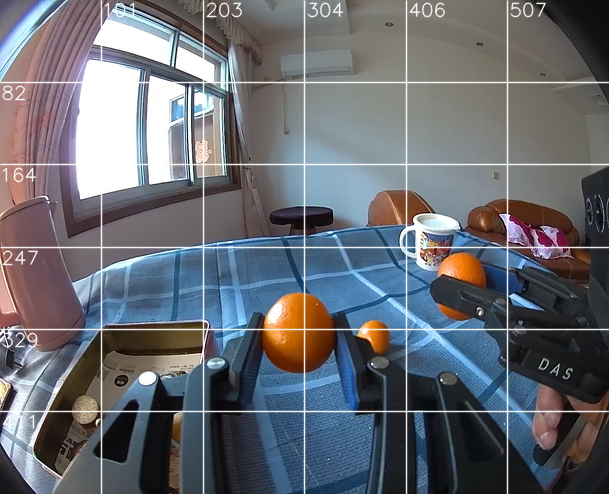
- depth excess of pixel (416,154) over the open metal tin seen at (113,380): 1.90 metres
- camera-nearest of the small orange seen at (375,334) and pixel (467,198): The small orange seen at (375,334)
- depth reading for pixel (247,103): 1.95 metres
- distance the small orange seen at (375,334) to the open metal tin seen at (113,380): 0.29 metres
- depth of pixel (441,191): 2.14 metres
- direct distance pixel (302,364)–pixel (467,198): 2.88 metres
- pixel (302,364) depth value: 0.09 metres
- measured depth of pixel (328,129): 2.20 metres
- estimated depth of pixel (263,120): 2.29 metres
